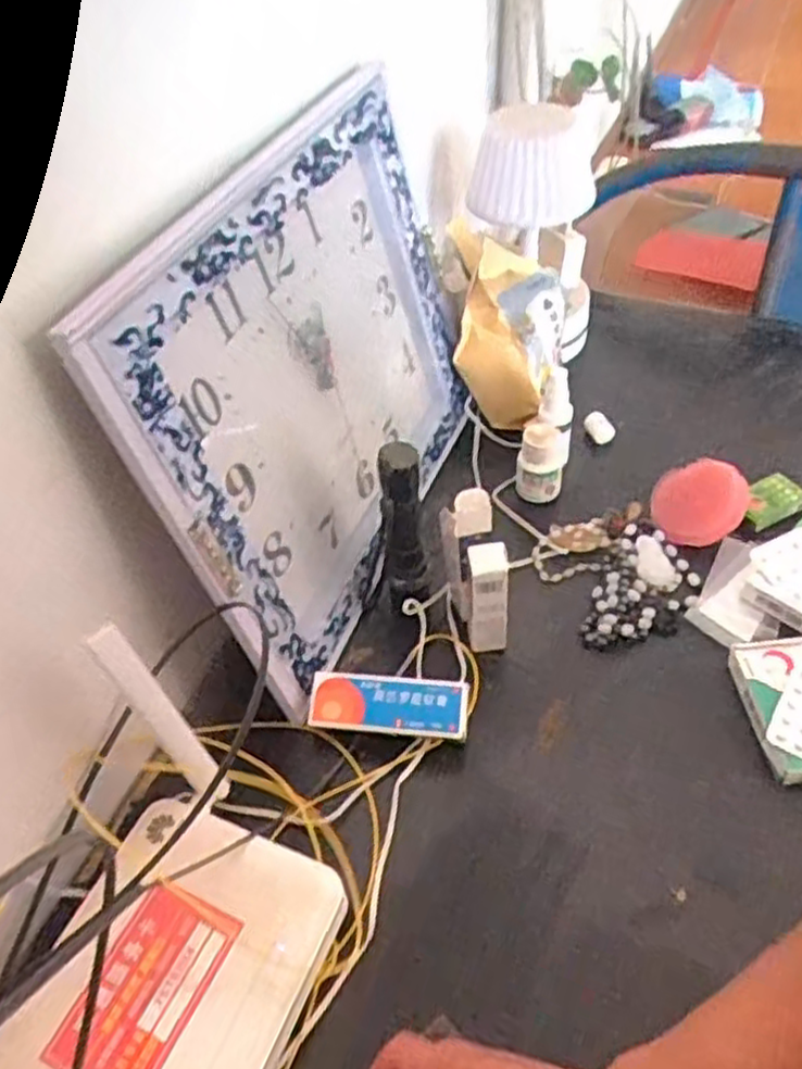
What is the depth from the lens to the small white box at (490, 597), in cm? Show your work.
Edge pixels: (488, 542), (488, 652)
Physical size across the line of sight ≈ 7.9 cm
Apparent size = 652 − 542 = 110 px
Focal length ≈ 820 px
Depth = focal length × physical size ÷ apparent size = 820 × 7.9 ÷ 110 = 58.9 cm
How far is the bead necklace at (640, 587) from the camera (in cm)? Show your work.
Edge pixels: (638, 524), (598, 651)
Physical size across the line of sight ≈ 10.3 cm
Apparent size = √((638 − 598)² + (651 − 524)²) = 133 px
Depth = focal length × physical size ÷ apparent size = 820 × 10.3 ÷ 133 = 63.5 cm
